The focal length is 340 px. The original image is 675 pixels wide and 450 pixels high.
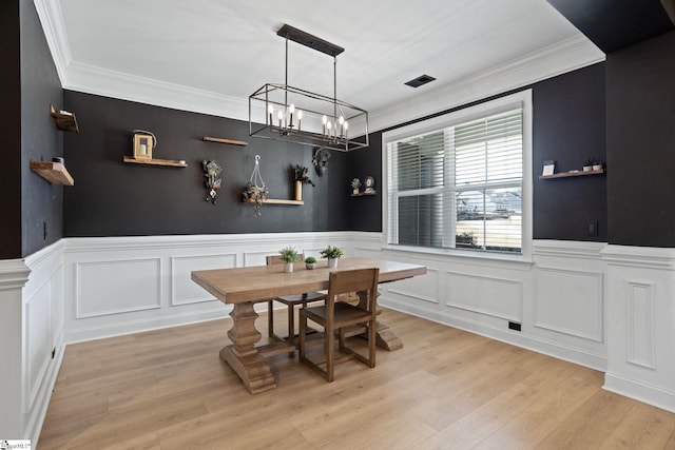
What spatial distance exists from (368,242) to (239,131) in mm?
2317

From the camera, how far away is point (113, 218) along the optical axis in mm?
3531

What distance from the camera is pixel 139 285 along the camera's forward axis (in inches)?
145

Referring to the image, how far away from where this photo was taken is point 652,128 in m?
2.21

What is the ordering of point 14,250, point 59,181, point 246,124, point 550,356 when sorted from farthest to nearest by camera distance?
point 246,124 > point 550,356 > point 59,181 > point 14,250

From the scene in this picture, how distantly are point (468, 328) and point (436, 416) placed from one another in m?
1.76

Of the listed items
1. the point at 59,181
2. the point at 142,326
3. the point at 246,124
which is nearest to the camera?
the point at 59,181

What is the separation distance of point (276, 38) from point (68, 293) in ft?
10.1

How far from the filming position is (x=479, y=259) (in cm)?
359

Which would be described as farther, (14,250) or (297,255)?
(297,255)

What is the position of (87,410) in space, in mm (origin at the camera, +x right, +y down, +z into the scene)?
(-1587, 1176, 2158)

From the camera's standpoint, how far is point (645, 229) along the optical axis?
2240 millimetres

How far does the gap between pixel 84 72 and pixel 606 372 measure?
5.15m

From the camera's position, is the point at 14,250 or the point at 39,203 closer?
the point at 14,250

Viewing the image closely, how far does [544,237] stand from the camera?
3076 mm

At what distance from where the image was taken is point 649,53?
87.7 inches

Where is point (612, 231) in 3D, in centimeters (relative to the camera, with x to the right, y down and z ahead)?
(194, 4, 240)

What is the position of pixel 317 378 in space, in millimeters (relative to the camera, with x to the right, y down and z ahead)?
(-148, 1170, 2590)

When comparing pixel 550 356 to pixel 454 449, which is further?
pixel 550 356

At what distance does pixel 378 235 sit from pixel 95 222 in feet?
10.9

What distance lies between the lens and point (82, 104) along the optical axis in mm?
3385

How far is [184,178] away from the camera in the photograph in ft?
12.9

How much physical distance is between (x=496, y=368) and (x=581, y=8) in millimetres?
2530
